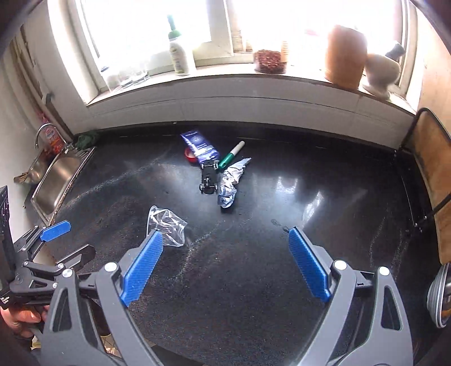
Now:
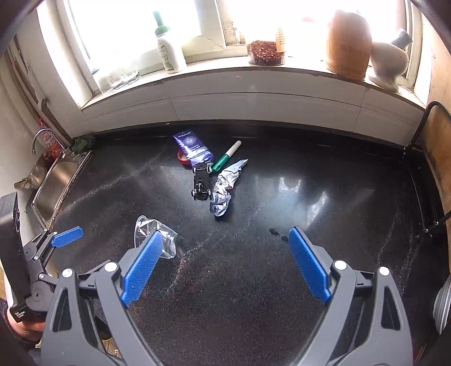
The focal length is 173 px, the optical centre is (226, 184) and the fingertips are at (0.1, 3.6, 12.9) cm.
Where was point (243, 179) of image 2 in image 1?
[247, 175]
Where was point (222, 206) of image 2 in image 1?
[229, 199]
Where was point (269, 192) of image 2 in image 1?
[271, 187]
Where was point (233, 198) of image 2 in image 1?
[238, 192]
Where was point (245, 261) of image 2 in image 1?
[250, 249]
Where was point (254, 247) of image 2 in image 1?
[258, 236]
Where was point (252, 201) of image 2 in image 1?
[256, 195]
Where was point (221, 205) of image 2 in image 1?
[228, 197]
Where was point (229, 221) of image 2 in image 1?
[235, 213]
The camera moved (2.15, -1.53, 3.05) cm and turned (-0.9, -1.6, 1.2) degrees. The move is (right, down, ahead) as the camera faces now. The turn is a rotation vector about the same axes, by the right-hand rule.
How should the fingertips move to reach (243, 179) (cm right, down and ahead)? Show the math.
Match in image 1: (247, 175)
Lens distortion: small
Corrected for the turn = (247, 175) rotated by (0.9, 1.6, -1.2) degrees = (252, 172)
Disparity in x = 252 - 243 = 9 px, too small to triangulate
Depth ≈ 34.5 cm
Right of the camera = (x - centre x) * depth / focal length = (243 - 226) * 34.5 / 173 = 3.4 cm
Down from the camera = (y - centre y) * depth / focal length = (179 - 184) * 34.5 / 173 = -1.0 cm
Offset = (right, down, depth) - fingertips = (3.4, -1.0, 34.5) - (0.1, 3.6, 12.9) = (3.3, -4.6, 21.6) cm
Would closing now pinch that exact spot? no
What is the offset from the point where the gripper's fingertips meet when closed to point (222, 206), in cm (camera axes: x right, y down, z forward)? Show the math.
Match in image 1: (229, 199)
Lens distortion: small
Corrected for the turn = (229, 199) rotated by (0.9, 1.6, -1.2) degrees = (234, 196)
Disparity in x = 234 - 222 = 12 px
Pixels from centre = 234 - 226 = 8 px
Depth = (focal length * move right - pixels from centre * move ahead) / disparity = (173 * 2.15 - 8 * 3.05) / 12 = (371.95 - 24.4) / 12 = 347.55 / 12 = 29.0 cm
Right of the camera = (x - centre x) * depth / focal length = (222 - 226) * 29.0 / 173 = -0.7 cm
Down from the camera = (y - centre y) * depth / focal length = (206 - 184) * 29.0 / 173 = 3.7 cm
Offset = (right, down, depth) - fingertips = (-0.7, 3.7, 29.0) - (0.1, 3.6, 12.9) = (-0.8, 0.1, 16.1) cm
Would closing now pinch that exact spot? no
